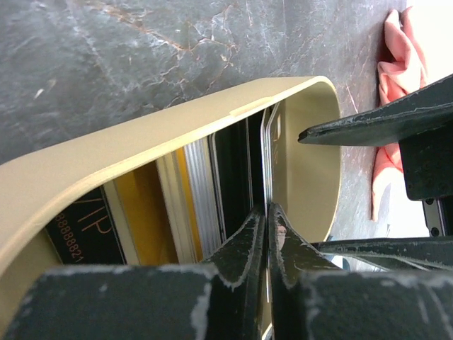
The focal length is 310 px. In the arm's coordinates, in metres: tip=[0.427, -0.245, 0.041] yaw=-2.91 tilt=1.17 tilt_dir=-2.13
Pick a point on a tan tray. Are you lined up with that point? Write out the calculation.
Tan tray: pixel (16, 197)
Where the gripper would land, going straight down: (217, 200)
Error right in the image ≈ -0.096 m
Error up in the image ≈ 0.028 m
Image right, in the arm's axes = (cos(yaw), sin(yaw)) = (cos(-2.91), sin(-2.91)) = (-0.973, -0.230)
Image up, in the arm's axes = (-sin(yaw), cos(yaw)) = (0.230, -0.973)
Move = error right × image right + error up × image up = -0.096 × (-0.973, -0.230) + 0.028 × (0.230, -0.973) = (0.100, -0.005) m
New position = tip + move = (0.427, -0.245) + (0.100, -0.005) = (0.527, -0.250) m
Distance to move = √(0.100² + (-0.005)²) = 0.100 m
Lined up (within 0.02 m)? 0.100 ≥ 0.02, so no
